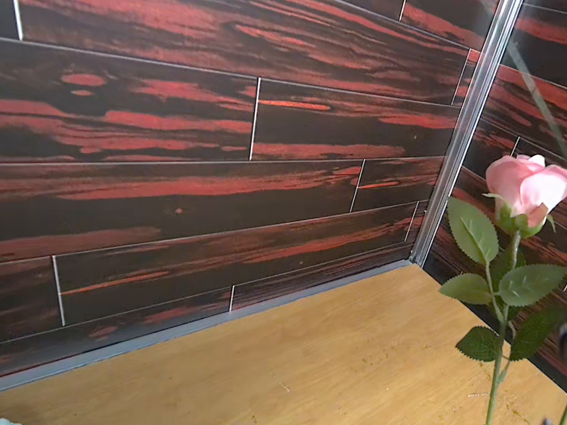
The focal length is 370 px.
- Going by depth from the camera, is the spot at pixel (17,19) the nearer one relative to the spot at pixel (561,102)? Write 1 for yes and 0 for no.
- 1
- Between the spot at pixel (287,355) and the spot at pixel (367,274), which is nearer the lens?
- The spot at pixel (287,355).
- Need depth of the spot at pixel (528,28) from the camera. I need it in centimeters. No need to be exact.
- 66 centimeters.
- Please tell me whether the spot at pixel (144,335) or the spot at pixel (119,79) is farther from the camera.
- The spot at pixel (144,335).
